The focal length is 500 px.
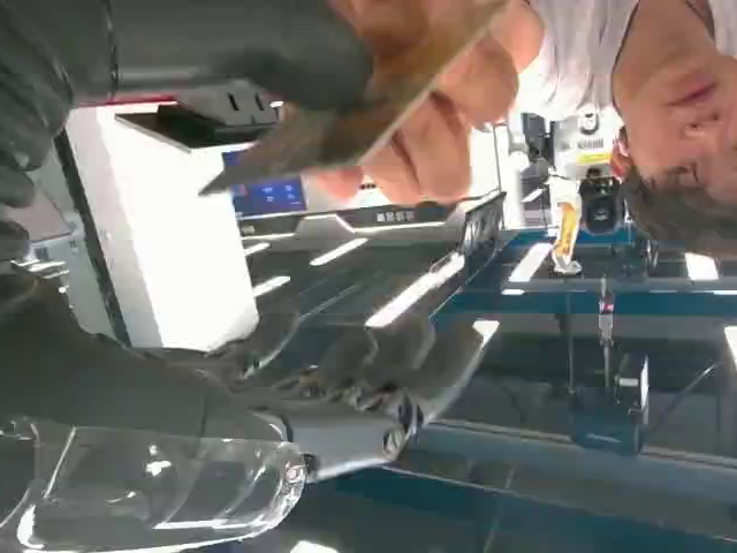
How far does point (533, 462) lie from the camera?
222.1 cm

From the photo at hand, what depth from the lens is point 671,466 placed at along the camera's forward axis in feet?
6.339

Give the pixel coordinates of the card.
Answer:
(382,98)

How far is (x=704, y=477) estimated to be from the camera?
1886mm

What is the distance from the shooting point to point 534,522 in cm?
205.9

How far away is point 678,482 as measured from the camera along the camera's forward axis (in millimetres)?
1932

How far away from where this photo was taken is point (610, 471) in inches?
80.79

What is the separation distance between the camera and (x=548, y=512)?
6.588 ft
